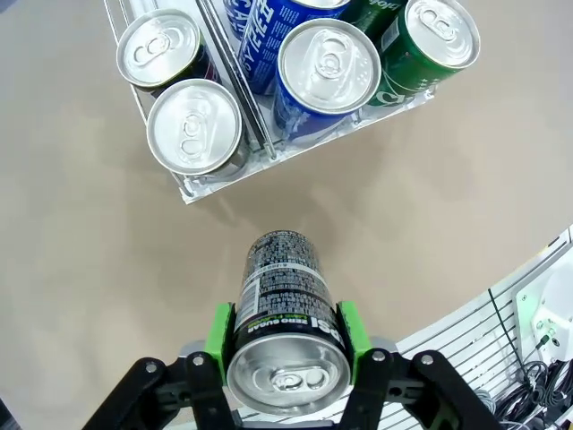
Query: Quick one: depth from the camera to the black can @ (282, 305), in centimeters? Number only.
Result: 12.3
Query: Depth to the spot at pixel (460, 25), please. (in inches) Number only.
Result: 5.9
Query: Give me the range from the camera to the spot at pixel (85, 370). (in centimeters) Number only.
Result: 29.5
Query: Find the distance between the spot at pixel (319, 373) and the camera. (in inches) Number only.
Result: 4.4
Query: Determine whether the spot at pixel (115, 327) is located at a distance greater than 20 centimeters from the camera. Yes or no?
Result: Yes.
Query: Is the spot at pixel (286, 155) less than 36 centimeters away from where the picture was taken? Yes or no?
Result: Yes.
